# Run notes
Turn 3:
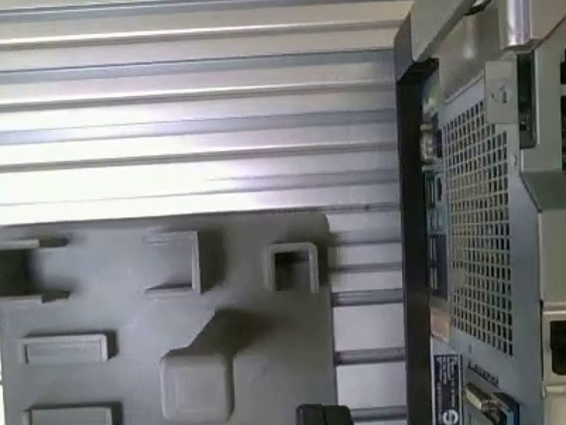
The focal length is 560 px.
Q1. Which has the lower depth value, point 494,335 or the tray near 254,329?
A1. Point 494,335

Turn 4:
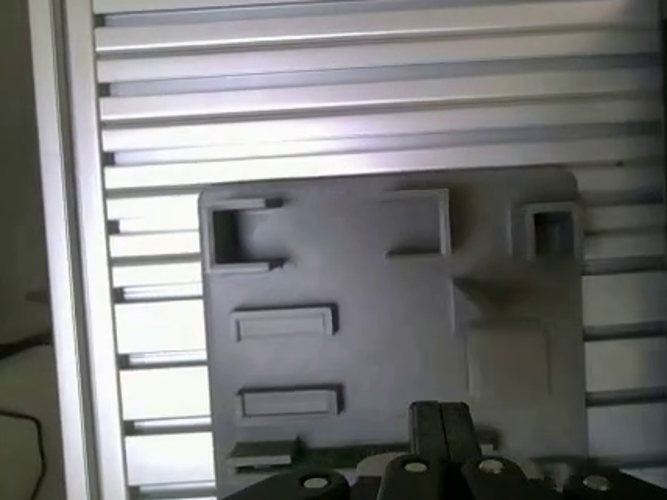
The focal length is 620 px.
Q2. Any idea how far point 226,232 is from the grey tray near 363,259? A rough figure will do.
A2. 8cm

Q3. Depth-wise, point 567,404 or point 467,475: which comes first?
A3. Point 467,475

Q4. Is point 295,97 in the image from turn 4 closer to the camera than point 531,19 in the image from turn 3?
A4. No

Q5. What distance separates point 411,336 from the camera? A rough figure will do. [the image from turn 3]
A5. 35cm

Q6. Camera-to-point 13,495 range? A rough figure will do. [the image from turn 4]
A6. 127cm

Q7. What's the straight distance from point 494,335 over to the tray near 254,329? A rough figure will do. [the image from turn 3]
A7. 16cm

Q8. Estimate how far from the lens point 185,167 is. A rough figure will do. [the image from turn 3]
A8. 37cm

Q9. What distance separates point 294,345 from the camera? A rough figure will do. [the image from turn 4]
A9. 36cm

